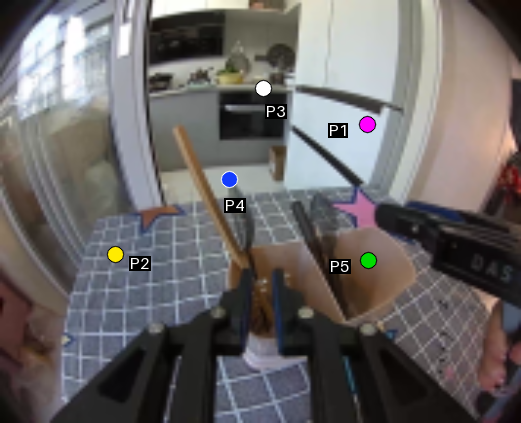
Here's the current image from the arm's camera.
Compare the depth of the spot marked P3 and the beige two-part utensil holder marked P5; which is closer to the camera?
The beige two-part utensil holder marked P5, by the look of it.
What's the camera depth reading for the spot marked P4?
Approximately 1689 mm.
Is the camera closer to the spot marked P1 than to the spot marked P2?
No
